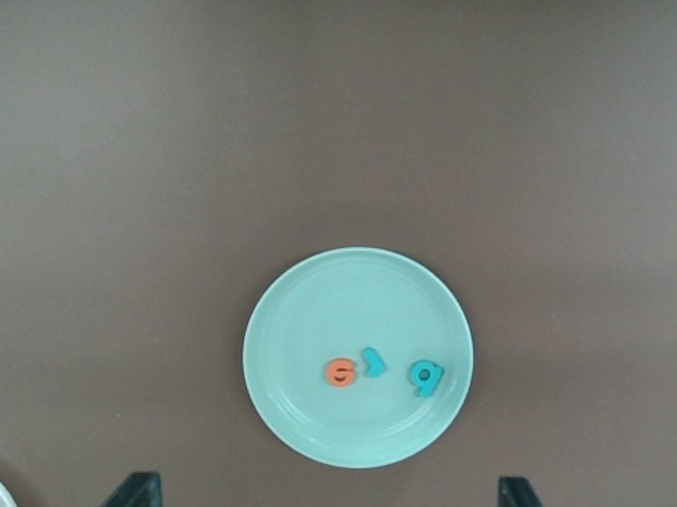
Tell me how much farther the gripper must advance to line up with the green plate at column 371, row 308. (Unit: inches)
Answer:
~13.7 inches
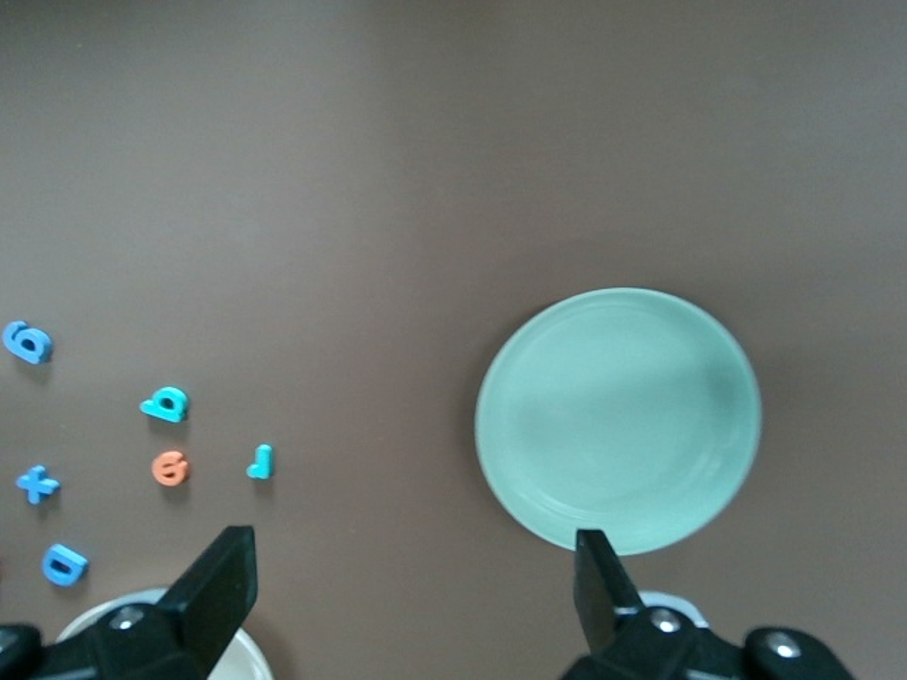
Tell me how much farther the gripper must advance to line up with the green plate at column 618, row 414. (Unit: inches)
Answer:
~9.5 inches
